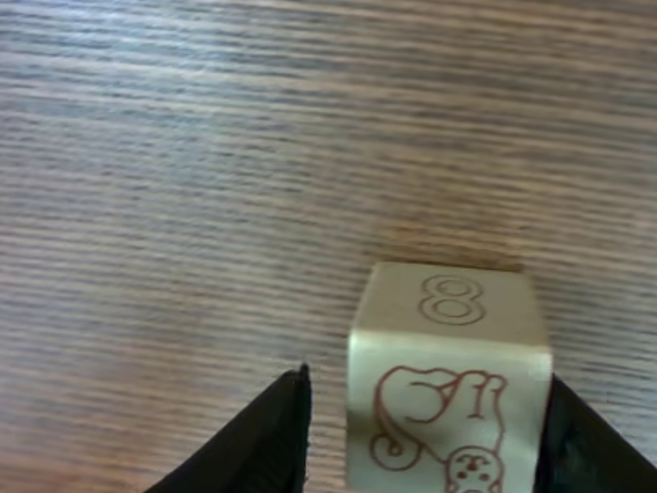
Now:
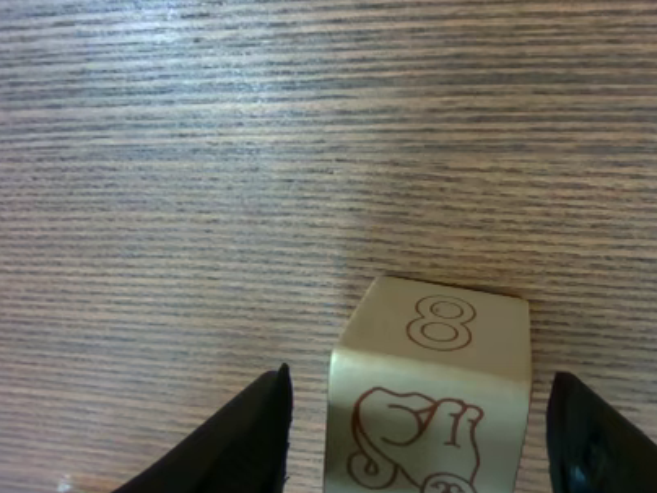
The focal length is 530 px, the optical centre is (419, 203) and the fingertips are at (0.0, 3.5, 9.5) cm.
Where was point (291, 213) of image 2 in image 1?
[227, 188]
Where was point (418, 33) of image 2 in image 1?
[374, 23]
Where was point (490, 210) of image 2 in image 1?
[428, 203]
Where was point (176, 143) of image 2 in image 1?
[108, 103]
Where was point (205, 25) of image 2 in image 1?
out of view
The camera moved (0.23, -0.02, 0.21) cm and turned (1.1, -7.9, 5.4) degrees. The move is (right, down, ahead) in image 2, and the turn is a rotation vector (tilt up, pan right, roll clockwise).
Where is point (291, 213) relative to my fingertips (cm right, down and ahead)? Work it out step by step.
Same point in image 1: (227, 188)
Lens distortion: small, but the parallax is too slight for a reliable depth
Depth ≈ 10.7 cm
Right of the camera = (x - centre x) × depth / focal length = (291 - 419) × 10.7 / 530 = -2.6 cm
Down from the camera = (y - centre y) × depth / focal length = (213 - 203) × 10.7 / 530 = 0.2 cm
Offset = (right, down, depth) - fingertips = (-2.6, 0.2, 10.7) - (0.0, 3.5, 9.5) = (-2.6, -3.3, 1.2) cm
If I closed now, would that point be between the fingertips? no
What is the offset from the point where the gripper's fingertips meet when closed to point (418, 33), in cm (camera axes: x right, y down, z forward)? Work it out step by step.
Same point in image 1: (374, 23)
Lens distortion: small, but the parallax is too slight for a reliable depth
Depth ≈ 9.3 cm
Right of the camera = (x - centre x) × depth / focal length = (418 - 419) × 9.3 / 530 = 0.0 cm
Down from the camera = (y - centre y) × depth / focal length = (33 - 203) × 9.3 / 530 = -3.0 cm
Offset = (right, down, depth) - fingertips = (0.0, -3.0, 9.3) - (0.0, 3.5, 9.5) = (0.0, -6.5, -0.2) cm
If I closed now, would that point be between the fingertips? no
